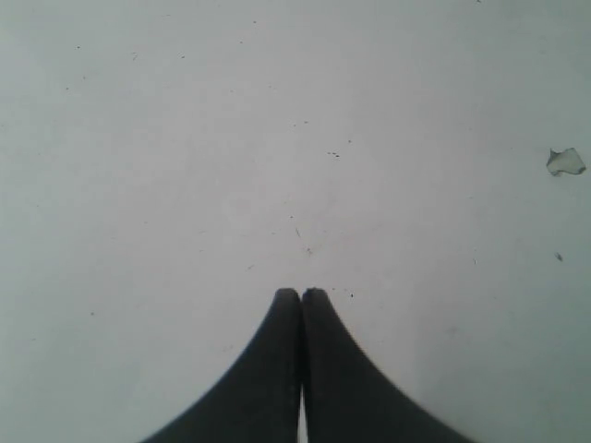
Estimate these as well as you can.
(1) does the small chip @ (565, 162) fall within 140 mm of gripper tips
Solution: nope
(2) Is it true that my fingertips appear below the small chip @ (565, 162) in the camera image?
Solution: yep
